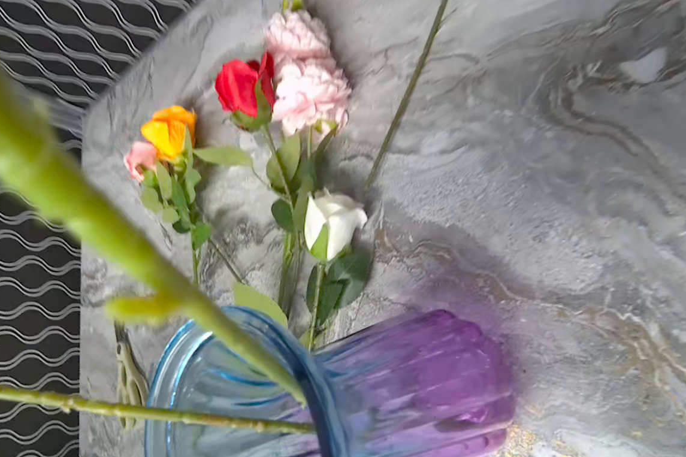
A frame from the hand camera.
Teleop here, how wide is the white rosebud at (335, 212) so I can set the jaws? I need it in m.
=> 0.046 m
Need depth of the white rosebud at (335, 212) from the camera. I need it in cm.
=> 33.8 cm
